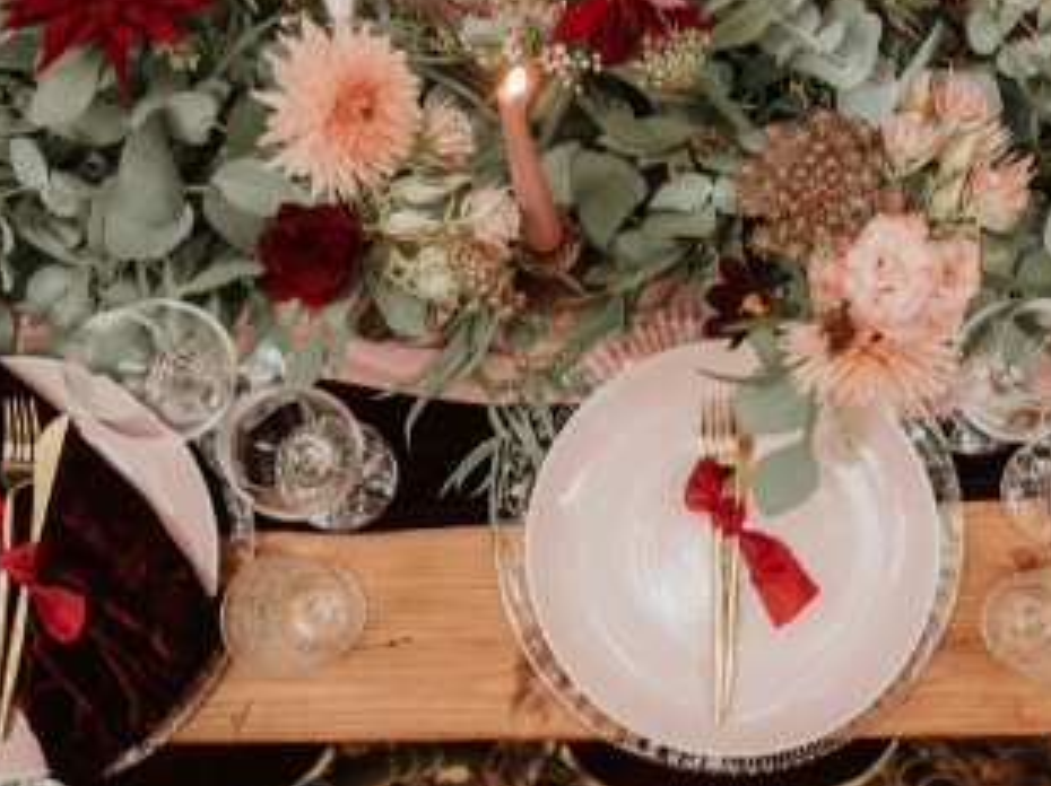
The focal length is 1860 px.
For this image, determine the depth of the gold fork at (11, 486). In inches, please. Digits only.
44.6
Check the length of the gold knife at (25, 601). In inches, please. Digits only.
7.8
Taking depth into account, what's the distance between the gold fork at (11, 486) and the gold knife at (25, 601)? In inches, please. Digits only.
2.8
